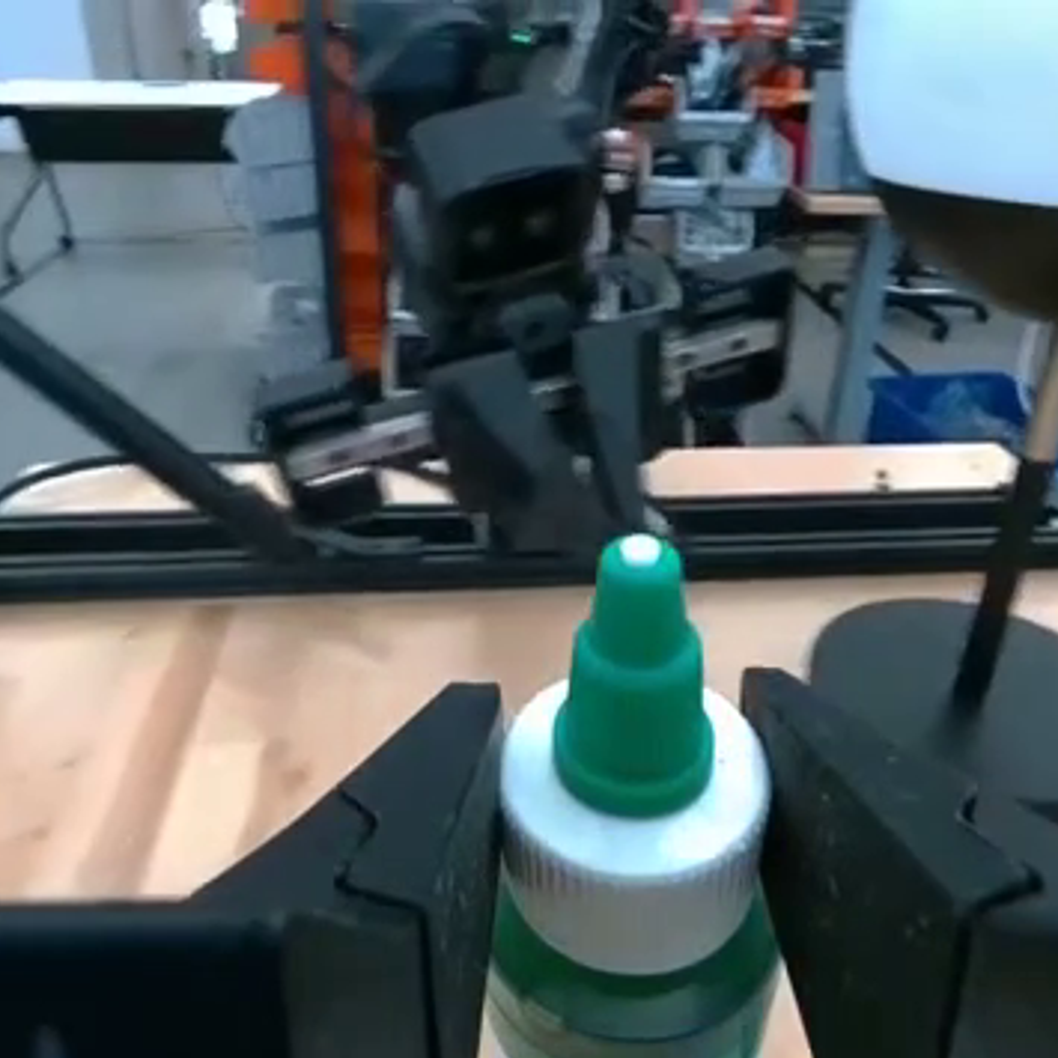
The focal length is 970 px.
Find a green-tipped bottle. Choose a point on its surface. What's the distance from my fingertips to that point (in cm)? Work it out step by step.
Where the fingertips would meet: at (623, 705), depth ≈ 10.9 cm
Green-tipped bottle: at (633, 943), depth ≈ 8.3 cm
Ahead = object depth - fingertip depth = 8.3 - 10.9 = -2.6 cm
Right of the fingertips ≈ -0.2 cm
Down from the fingertips ≈ 1.6 cm
Distance = √(ahead² + right² + down²) = √((-2.6)² + (-0.2)² + 1.6²) = 3.1 cm
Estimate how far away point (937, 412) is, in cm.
262.2
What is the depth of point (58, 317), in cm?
359.3
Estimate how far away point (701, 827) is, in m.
0.083
